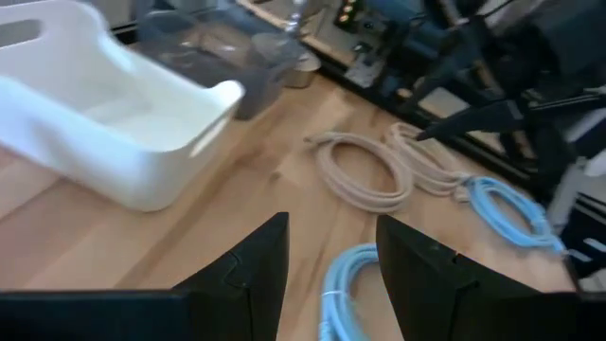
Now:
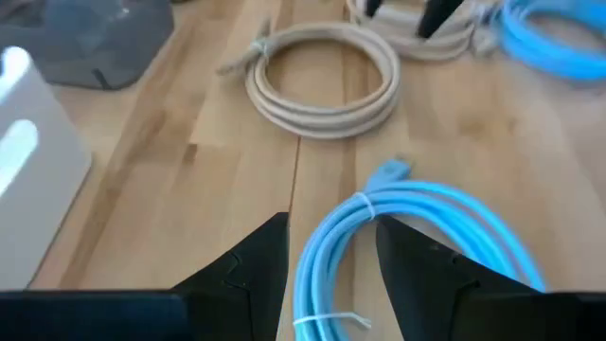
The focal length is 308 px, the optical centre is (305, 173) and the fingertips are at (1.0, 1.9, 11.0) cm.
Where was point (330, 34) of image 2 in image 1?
[373, 148]
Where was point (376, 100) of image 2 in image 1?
[392, 197]
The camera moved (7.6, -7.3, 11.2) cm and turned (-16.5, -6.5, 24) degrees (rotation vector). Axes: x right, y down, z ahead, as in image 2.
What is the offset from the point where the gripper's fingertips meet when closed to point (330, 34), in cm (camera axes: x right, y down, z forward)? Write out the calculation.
Match in image 1: (373, 148)
Lens distortion: small
Corrected for the turn = (373, 148) rotated by (16.5, 6.5, -24) degrees = (379, 17)
Parallax in x = 379 − 330 = 49 px
Pixels from centre = 379 − 305 = 74 px
Depth = (focal length × move right − pixels from centre × move ahead) ÷ parallax = (308 × 7.6 − 74 × 11.2) ÷ 49 = (2340.8 − 828.8) ÷ 49 = 1512 ÷ 49 = 30.9 cm
Right of the camera = (x − centre x) × depth ÷ focal length = (330 − 305) × 30.9 ÷ 308 = 2.5 cm
Down from the camera = (y − centre y) × depth ÷ focal length = (34 − 173) × 30.9 ÷ 308 = -13.9 cm
Offset = (right, down, depth) − fingertips = (2.5, -13.9, 30.9) − (1.0, 1.9, 11.0) = (1.5, -15.8, 19.9) cm
Between the fingers? no
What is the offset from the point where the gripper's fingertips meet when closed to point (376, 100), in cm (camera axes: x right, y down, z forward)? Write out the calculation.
Match in image 1: (392, 197)
Lens distortion: small
Corrected for the turn = (392, 197) rotated by (16.5, 6.5, -24) degrees = (418, 60)
Parallax in x = 418 − 376 = 42 px
Pixels from centre = 418 − 305 = 113 px
Depth = (focal length × move right − pixels from centre × move ahead) ÷ parallax = (308 × 7.6 − 113 × 11.2) ÷ 42 = (2340.8 − 1265.6) ÷ 42 = 1075.2 ÷ 42 = 25.6 cm
Right of the camera = (x − centre x) × depth ÷ focal length = (376 − 305) × 25.6 ÷ 308 = 5.9 cm
Down from the camera = (y − centre y) × depth ÷ focal length = (100 − 173) × 25.6 ÷ 308 = -6.1 cm
Offset = (right, down, depth) − fingertips = (5.9, -6.1, 25.6) − (1.0, 1.9, 11.0) = (4.9, -8.0, 14.6) cm
Between the fingers? no
